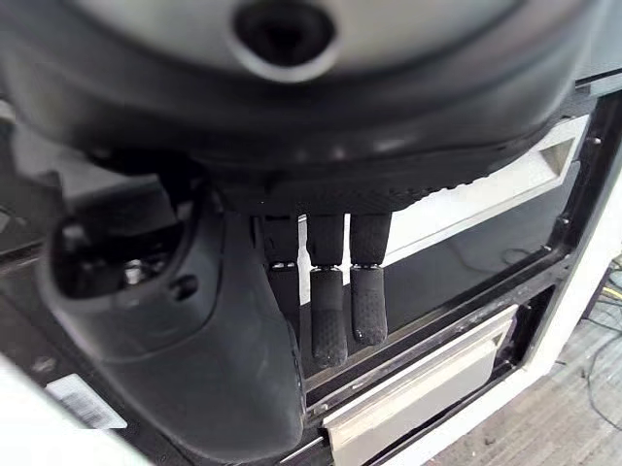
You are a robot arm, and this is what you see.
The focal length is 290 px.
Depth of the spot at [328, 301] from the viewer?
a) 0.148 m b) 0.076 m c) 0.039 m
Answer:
a
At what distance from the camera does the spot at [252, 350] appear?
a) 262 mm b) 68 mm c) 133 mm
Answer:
b
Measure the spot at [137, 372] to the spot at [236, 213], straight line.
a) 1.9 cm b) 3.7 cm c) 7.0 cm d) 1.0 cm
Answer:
b
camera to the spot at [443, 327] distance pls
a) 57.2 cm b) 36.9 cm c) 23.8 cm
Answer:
b
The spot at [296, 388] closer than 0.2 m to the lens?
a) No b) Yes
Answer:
b
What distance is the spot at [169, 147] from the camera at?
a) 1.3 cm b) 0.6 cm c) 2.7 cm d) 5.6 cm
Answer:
d
